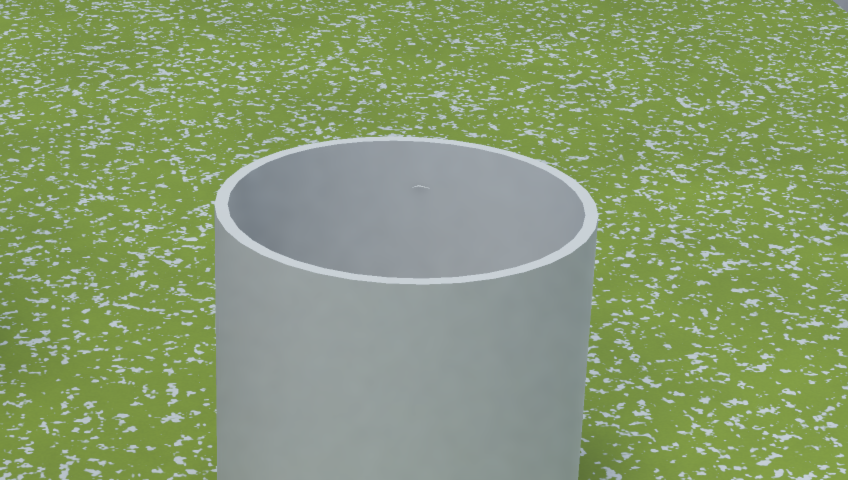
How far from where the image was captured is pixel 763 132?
0.743 meters

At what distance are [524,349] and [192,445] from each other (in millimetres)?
123

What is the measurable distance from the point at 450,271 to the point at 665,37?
15.08 inches

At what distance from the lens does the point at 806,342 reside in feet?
1.888

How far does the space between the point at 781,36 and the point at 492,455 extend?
47.7cm

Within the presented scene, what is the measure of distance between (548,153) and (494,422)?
301 mm

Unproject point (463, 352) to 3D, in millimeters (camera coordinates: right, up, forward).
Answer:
(9, -24, 413)

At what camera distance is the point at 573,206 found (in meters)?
0.458

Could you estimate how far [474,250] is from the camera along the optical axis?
0.491 m

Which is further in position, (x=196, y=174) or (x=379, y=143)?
(x=196, y=174)

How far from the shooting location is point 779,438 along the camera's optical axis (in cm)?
52.1

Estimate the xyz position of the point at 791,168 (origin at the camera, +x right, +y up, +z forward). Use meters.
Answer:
(0.136, 0.026, 0.708)

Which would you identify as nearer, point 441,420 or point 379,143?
point 441,420

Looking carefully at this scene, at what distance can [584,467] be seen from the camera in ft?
1.650

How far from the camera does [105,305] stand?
0.582 m

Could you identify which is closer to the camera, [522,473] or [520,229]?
[522,473]

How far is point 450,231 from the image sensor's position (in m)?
0.491
